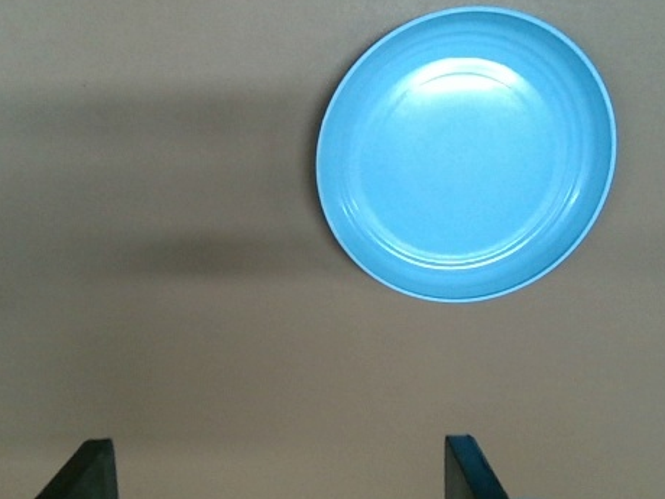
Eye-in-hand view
* **est. distance the blue plate at column 467, row 155 to the spot at pixel column 99, row 311:** 30.2 cm
* **distance the spot at pixel column 483, row 226 to the spot at pixel column 661, row 318:** 16.6 cm
* **farther one between the spot at pixel column 483, row 226 and the spot at pixel column 602, row 423:** the spot at pixel column 602, row 423
* **depth at the blue plate at column 467, row 155:** 39.0 cm
